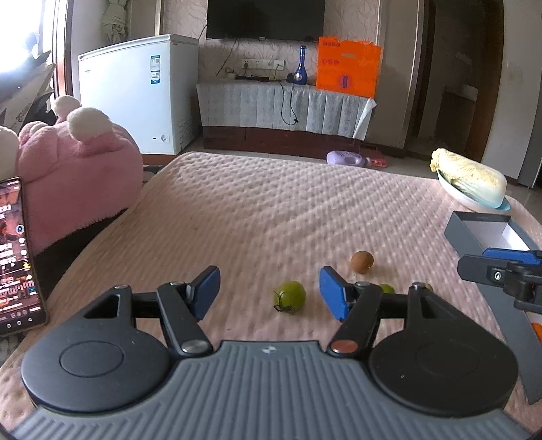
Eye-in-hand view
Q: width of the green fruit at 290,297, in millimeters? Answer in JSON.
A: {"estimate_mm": 29}
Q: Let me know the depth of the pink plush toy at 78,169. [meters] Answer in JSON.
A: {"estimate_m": 0.229}
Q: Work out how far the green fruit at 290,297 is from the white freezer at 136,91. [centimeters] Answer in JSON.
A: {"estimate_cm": 171.2}
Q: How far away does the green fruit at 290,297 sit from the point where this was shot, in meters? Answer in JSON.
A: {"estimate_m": 0.204}
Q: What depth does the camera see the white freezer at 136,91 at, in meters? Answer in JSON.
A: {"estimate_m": 1.366}
